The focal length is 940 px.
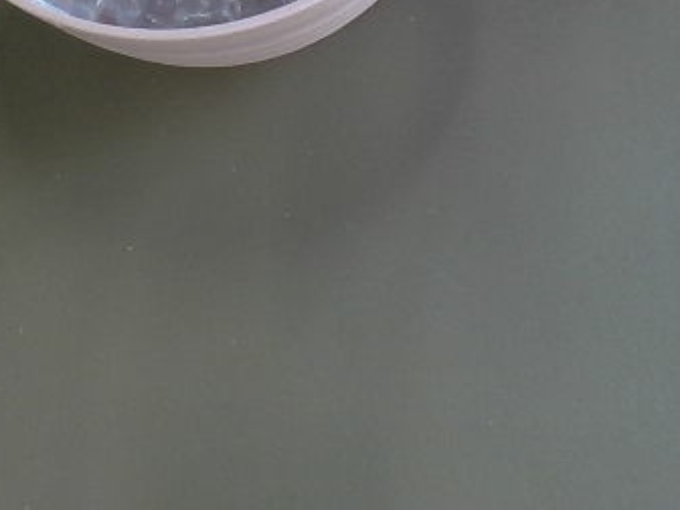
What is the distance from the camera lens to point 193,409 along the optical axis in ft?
1.161

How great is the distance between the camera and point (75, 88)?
0.384 m

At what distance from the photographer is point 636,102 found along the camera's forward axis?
359 mm

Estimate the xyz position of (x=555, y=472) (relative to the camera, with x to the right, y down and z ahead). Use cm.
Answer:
(7.8, 7.9, 33.6)

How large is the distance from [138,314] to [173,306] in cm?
1.4

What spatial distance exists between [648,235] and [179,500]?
0.202 m

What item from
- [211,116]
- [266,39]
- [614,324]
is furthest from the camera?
[211,116]

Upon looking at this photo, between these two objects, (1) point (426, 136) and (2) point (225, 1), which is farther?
(1) point (426, 136)

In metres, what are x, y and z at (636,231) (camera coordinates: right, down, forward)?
(0.112, -0.009, 0.350)

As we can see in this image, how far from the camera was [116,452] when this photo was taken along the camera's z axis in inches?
13.92

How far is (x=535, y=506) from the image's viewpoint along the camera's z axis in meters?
0.334

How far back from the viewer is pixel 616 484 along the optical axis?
0.333 meters

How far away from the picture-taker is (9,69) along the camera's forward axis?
389mm

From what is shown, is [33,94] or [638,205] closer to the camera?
[638,205]

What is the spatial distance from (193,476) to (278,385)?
46 mm

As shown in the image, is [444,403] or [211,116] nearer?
[444,403]

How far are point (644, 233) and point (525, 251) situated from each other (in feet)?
0.148

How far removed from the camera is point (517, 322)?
0.348 m

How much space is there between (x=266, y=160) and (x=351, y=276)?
0.189ft

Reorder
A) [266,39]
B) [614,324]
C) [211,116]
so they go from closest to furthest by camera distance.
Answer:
[266,39] < [614,324] < [211,116]

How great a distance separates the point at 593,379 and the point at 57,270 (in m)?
0.210

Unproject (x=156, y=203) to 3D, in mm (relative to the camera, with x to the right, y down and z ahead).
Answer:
(-72, -20, 371)

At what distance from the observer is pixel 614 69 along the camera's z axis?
0.363 m
